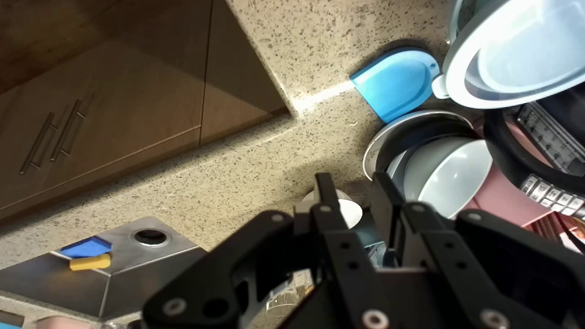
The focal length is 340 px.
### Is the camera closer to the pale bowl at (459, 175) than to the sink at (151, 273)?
Yes.

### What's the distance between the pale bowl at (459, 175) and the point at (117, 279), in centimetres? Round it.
109 cm.

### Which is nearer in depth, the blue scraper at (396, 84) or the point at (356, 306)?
The point at (356, 306).

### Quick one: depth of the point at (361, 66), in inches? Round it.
17 in.

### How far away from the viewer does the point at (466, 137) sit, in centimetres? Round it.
46 cm.

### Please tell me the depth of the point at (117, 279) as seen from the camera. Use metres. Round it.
1.11 m.

